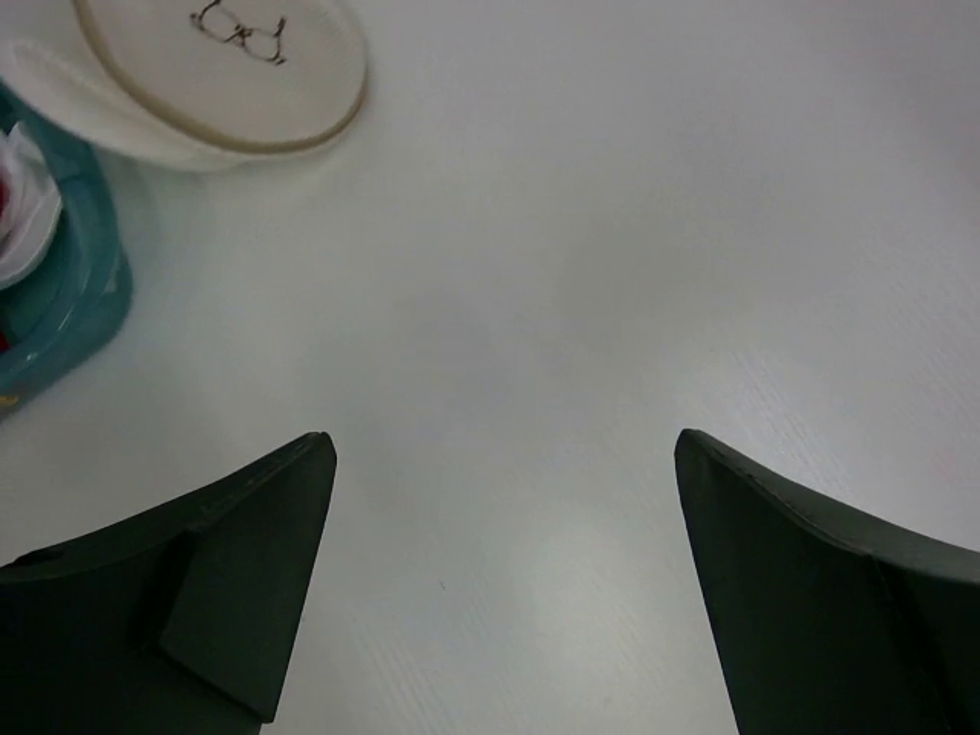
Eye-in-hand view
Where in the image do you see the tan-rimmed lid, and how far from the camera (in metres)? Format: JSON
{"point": [215, 77], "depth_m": 0.354}
